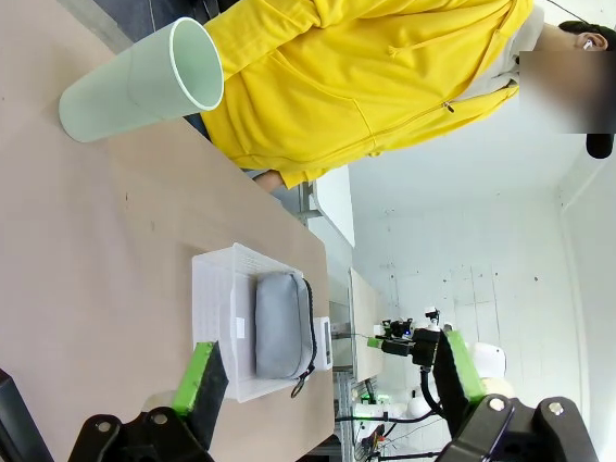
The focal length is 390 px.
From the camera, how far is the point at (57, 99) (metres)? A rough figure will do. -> approx. 0.33 m
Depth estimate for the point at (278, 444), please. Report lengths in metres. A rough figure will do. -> approx. 0.71 m
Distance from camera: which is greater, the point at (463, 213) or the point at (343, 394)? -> the point at (463, 213)
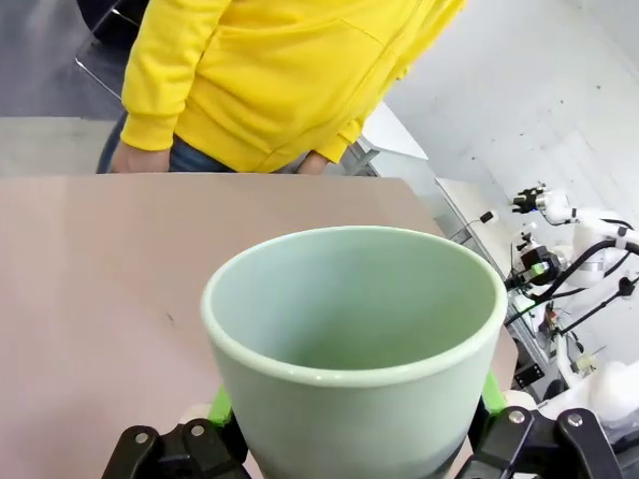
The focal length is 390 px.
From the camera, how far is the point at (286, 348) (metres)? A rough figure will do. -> approx. 0.13 m
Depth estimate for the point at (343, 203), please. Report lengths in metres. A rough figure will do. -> approx. 0.71 m
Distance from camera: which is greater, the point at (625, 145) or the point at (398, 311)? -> the point at (625, 145)
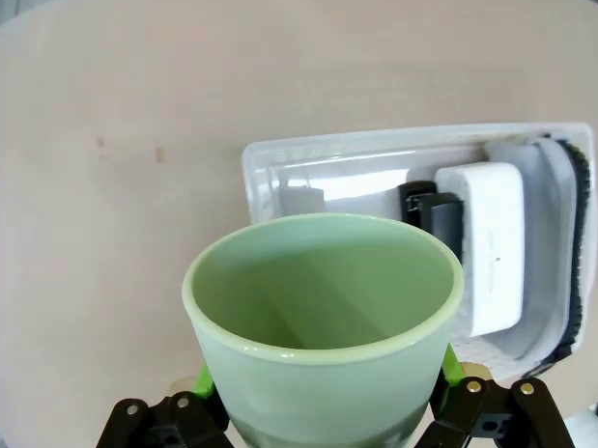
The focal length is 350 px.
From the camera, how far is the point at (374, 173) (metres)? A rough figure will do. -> approx. 0.29 m
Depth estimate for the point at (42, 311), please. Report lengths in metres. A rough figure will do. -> approx. 0.29 m
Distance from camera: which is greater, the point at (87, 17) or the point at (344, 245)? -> the point at (87, 17)
